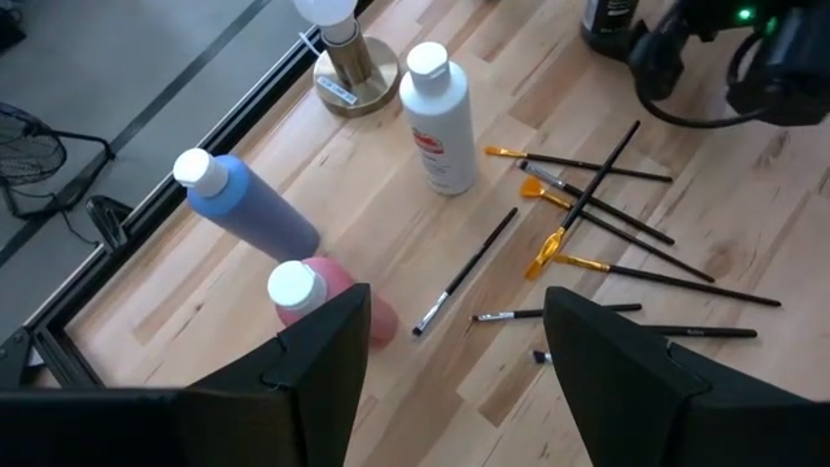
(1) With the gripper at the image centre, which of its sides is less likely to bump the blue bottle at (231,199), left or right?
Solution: right
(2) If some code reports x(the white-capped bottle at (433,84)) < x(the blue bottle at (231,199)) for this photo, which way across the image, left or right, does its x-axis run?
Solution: left
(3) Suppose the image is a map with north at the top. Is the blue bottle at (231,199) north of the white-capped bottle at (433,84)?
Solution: no
